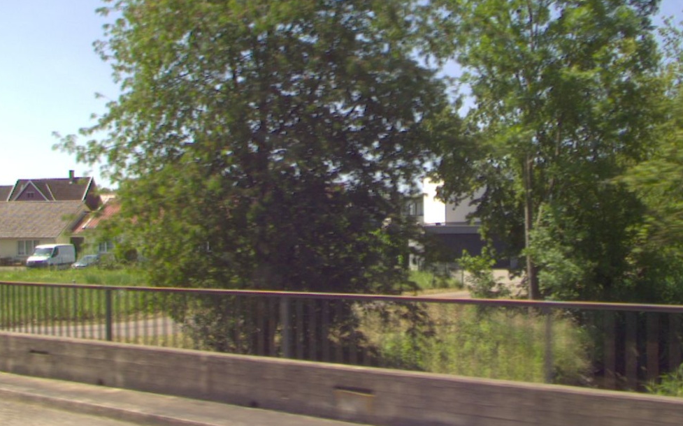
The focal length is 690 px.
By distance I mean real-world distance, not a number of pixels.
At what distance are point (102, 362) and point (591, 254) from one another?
65.0 feet

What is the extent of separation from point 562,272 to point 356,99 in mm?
12418

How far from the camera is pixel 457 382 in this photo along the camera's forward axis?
16.1m

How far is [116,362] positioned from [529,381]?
44.1ft

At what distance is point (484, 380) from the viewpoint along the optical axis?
16.4 m

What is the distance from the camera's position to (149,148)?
1159 cm

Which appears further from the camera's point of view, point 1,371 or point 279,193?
point 279,193

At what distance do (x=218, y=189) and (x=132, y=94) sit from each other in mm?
4108

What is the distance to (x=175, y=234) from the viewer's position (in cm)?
991

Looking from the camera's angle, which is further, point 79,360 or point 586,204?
point 586,204

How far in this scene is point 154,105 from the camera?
11547mm

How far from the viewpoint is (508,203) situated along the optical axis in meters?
29.2

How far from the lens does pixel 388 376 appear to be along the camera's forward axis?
1428 centimetres

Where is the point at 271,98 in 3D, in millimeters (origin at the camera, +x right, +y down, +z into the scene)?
(-1118, -1740, 11017)

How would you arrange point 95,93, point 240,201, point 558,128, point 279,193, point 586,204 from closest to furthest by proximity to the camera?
point 240,201
point 279,193
point 95,93
point 558,128
point 586,204

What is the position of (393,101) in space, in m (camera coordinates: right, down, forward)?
(0.76, -1.57, 10.23)

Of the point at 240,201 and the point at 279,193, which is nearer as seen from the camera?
the point at 240,201

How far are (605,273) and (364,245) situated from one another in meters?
14.8

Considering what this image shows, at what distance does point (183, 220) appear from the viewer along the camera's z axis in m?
9.70

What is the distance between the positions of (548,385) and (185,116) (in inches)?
496

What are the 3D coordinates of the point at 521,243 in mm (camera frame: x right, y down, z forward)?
(6843, 1124, 26096)

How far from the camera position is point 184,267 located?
36.0 feet

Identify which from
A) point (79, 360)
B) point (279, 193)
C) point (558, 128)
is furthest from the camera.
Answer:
point (558, 128)
